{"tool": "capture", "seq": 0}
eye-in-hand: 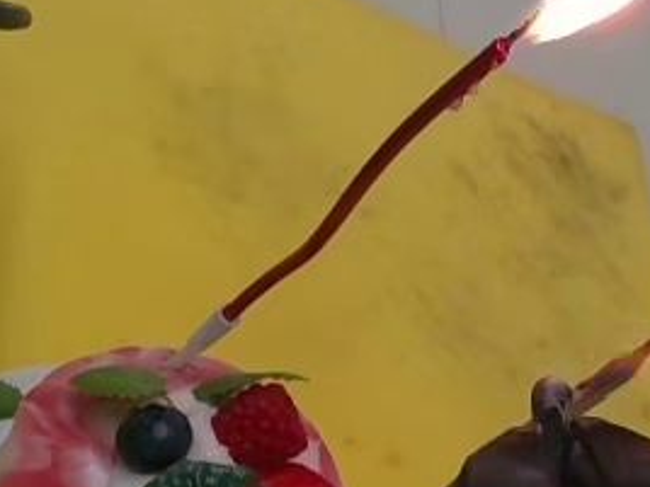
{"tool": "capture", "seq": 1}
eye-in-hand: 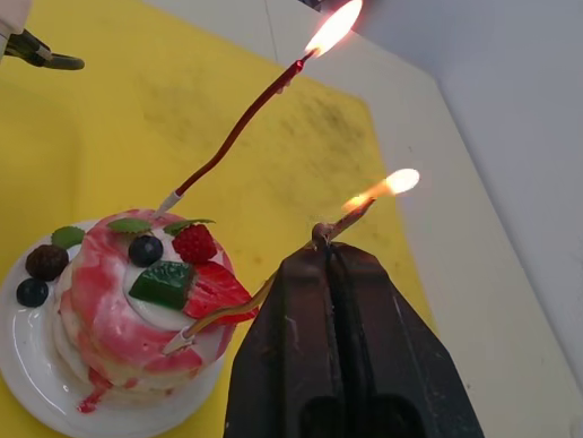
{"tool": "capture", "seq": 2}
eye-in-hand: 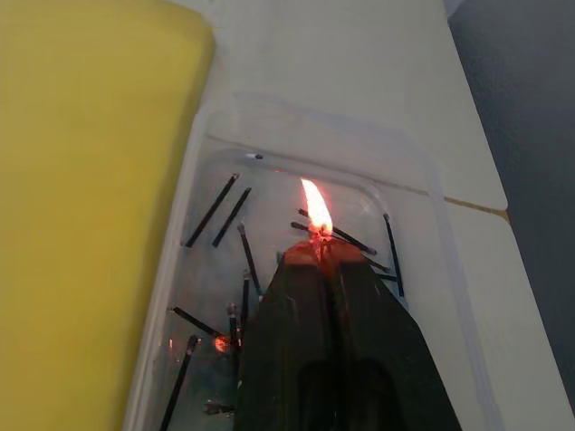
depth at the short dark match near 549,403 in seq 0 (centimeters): 10.0
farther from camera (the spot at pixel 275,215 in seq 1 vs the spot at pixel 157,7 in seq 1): spot at pixel 157,7 in seq 1
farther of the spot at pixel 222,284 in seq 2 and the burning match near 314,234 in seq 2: spot at pixel 222,284 in seq 2
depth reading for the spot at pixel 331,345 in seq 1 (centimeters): 6.7
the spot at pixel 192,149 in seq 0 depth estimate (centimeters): 37.0
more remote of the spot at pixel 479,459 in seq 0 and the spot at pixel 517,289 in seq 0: spot at pixel 517,289 in seq 0
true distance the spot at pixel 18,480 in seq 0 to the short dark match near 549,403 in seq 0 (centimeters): 13.1
